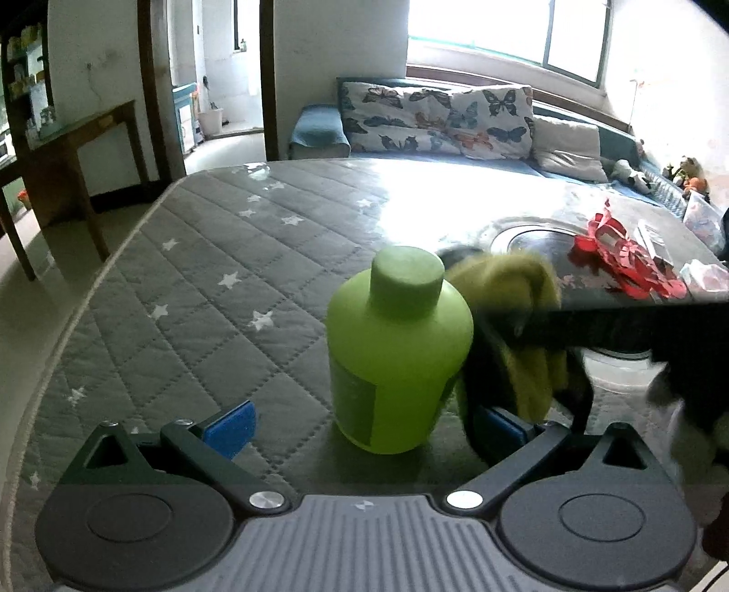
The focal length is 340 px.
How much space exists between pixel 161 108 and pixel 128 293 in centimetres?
208.5

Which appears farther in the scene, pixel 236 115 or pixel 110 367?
pixel 236 115

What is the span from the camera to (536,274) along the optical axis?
6.53 inches

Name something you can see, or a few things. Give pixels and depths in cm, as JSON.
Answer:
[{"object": "lime-green capped bottle", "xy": [396, 351], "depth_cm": 13.1}, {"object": "grey star-quilted table cover", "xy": [204, 291], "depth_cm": 29.2}]

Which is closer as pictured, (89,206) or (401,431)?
(401,431)

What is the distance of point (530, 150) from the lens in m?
1.689

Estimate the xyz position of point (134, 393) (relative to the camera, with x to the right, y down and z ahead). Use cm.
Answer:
(-17.6, 5.5, 20.9)

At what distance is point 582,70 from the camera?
6.428 ft

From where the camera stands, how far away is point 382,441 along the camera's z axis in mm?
173

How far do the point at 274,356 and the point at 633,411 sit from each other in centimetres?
29.7

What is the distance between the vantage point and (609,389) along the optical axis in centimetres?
22.9

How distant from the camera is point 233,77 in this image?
9.770 feet

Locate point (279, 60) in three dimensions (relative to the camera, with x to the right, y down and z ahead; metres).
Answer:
(-0.487, -1.464, 1.445)

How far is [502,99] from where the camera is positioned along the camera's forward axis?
1.504 m

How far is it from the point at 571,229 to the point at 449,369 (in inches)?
16.99

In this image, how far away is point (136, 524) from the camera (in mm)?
42

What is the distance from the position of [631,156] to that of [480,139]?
1416 millimetres

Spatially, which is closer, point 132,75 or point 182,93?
point 132,75
